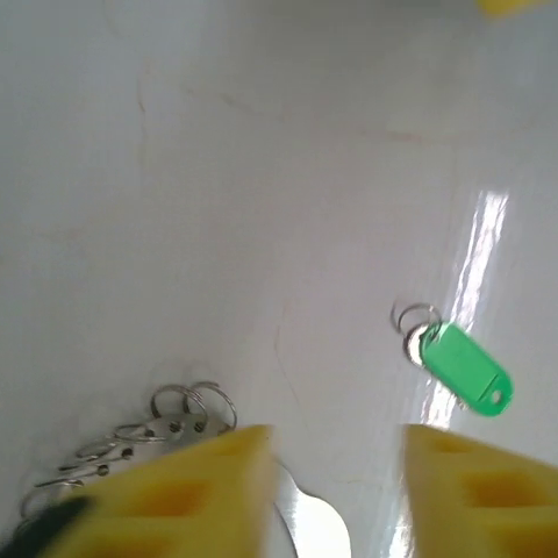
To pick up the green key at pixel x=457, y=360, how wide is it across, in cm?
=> 2
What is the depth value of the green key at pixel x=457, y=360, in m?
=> 0.19
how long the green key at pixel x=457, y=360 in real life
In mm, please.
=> 50
